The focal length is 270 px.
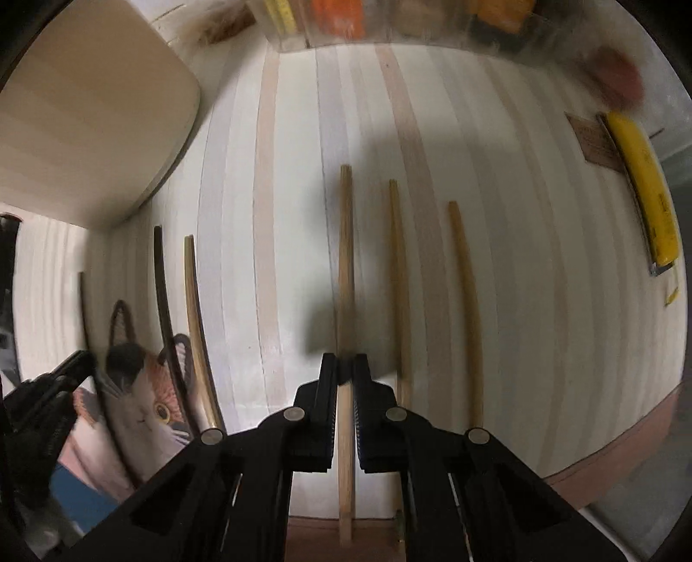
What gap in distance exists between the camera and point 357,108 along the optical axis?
126 mm

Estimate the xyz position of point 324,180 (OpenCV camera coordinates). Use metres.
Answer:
(-0.011, -0.057, 0.126)

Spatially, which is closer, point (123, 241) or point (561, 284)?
point (561, 284)

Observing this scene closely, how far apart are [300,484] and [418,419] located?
0.099 meters

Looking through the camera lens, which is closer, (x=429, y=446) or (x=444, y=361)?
(x=429, y=446)

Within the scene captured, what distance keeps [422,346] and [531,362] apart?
0.065 m

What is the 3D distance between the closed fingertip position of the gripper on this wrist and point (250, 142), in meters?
0.136

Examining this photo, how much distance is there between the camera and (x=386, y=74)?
0.126 metres

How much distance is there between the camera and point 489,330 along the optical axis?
0.117 m

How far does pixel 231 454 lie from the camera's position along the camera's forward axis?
0.200 feet

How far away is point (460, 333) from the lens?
11.8cm

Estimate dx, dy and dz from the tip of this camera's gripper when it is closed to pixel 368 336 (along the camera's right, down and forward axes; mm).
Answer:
(9, -17, -8)

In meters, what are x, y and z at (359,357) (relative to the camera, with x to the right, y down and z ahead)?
(0.006, 0.027, 0.112)

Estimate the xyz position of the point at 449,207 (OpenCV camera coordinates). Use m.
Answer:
(0.051, -0.042, 0.121)

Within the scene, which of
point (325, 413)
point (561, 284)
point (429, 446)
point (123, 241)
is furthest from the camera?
point (123, 241)

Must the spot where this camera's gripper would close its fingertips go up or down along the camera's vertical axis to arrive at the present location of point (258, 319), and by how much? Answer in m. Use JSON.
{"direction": "up", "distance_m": 0.023}

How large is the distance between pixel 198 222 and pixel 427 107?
0.148 meters

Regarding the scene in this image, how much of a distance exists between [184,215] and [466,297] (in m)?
0.160

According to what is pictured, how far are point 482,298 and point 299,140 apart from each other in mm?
126

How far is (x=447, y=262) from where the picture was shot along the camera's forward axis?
12.0 cm

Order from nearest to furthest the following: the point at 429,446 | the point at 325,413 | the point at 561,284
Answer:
the point at 429,446
the point at 325,413
the point at 561,284

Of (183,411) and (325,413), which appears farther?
(183,411)

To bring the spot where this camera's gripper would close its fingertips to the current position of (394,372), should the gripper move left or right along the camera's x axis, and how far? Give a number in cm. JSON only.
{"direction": "right", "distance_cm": 2.2}

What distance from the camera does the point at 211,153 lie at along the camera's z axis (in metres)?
0.132

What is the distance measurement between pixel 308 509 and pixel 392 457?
0.110 metres

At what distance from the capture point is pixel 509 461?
0.181ft

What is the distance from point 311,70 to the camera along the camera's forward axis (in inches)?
5.10
